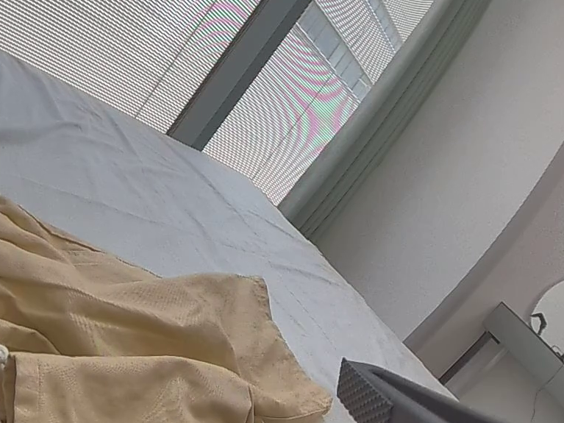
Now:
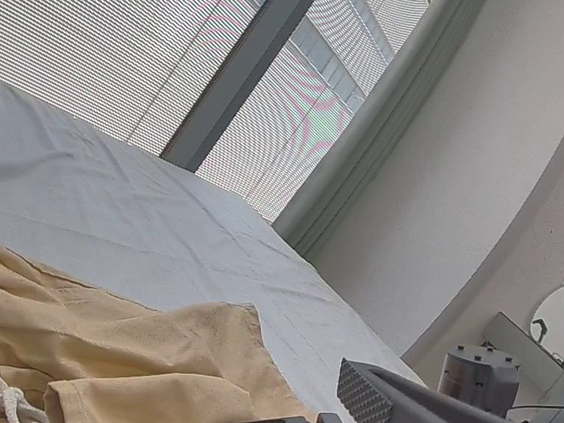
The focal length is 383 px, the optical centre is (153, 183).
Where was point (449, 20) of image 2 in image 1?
[459, 10]
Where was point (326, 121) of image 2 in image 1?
[332, 108]
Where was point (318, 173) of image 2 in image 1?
[322, 159]
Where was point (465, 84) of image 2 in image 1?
[471, 73]
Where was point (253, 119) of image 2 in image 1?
[259, 102]
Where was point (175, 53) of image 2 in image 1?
[182, 33]
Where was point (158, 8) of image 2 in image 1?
out of view
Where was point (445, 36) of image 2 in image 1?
[453, 25]
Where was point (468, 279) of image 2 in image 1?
[471, 269]
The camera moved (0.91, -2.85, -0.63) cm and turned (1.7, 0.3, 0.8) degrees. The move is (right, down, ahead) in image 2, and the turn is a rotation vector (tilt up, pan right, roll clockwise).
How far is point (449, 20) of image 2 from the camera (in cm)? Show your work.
Match in image 1: (459, 10)
Lens distortion: too large to triangulate
Depth by eye: about 176.4 cm
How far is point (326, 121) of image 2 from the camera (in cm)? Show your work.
Match in image 1: (332, 108)
Lens distortion: too large to triangulate
Depth by eye: about 185.8 cm
